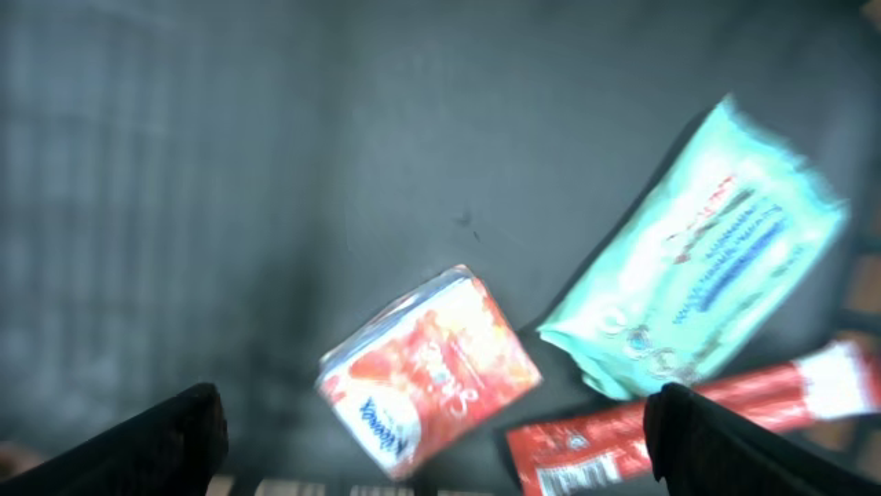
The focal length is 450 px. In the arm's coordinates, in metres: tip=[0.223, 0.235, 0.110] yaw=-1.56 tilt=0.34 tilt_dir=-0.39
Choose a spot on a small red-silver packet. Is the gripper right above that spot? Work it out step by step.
Small red-silver packet: at (432, 367)
Going straight down, the gripper lands at: (413, 314)
Offset right in the image ≈ 0.007 m
Offset up in the image ≈ -0.019 m
Image right, in the arm's axes = (cos(yaw), sin(yaw)) = (cos(-1.56), sin(-1.56)) = (0.011, -1.000)
Image up, in the arm's axes = (-sin(yaw), cos(yaw)) = (1.000, 0.011)
Move = offset right × image right + offset up × image up = 0.007 × (0.011, -1.000) + (-0.019) × (1.000, 0.011) = (-0.019, -0.007) m
Target = tip + move = (0.223, 0.235) + (-0.019, -0.007) = (0.204, 0.228) m
Length of the move = √((-0.019)² + (-0.007)²) = 0.02025 m
Lined up (within 0.02 m)? 0.02025 ≥ 0.02, so no
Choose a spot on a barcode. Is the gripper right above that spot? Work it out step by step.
Barcode: at (592, 474)
Going straight down, the gripper lands at: (413, 314)
Offset right in the image ≈ 0.073 m
Offset up in the image ≈ -0.070 m
Image right, in the arm's axes = (cos(yaw), sin(yaw)) = (cos(-1.56), sin(-1.56)) = (0.011, -1.000)
Image up, in the arm's axes = (-sin(yaw), cos(yaw)) = (1.000, 0.011)
Move = offset right × image right + offset up × image up = 0.073 × (0.011, -1.000) + (-0.070) × (1.000, 0.011) = (-0.069, -0.074) m
Target = tip + move = (0.223, 0.235) + (-0.069, -0.074) = (0.154, 0.161) m
Length of the move = √((-0.069)² + (-0.074)²) = 0.101 m
Lined up (within 0.02 m)? 0.101 ≥ 0.02, so no
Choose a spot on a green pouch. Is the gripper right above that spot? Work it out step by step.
Green pouch: at (738, 219)
Going straight down, the gripper lands at: (413, 314)
Offset right in the image ≈ 0.134 m
Offset up in the image ≈ 0.035 m
Image right, in the arm's axes = (cos(yaw), sin(yaw)) = (cos(-1.56), sin(-1.56)) = (0.011, -1.000)
Image up, in the arm's axes = (-sin(yaw), cos(yaw)) = (1.000, 0.011)
Move = offset right × image right + offset up × image up = 0.134 × (0.011, -1.000) + 0.035 × (1.000, 0.011) = (0.036, -0.134) m
Target = tip + move = (0.223, 0.235) + (0.036, -0.134) = (0.259, 0.101) m
Length of the move = √(0.036² + (-0.134)²) = 0.139 m
Lined up (within 0.02 m)? 0.139 ≥ 0.02, so no
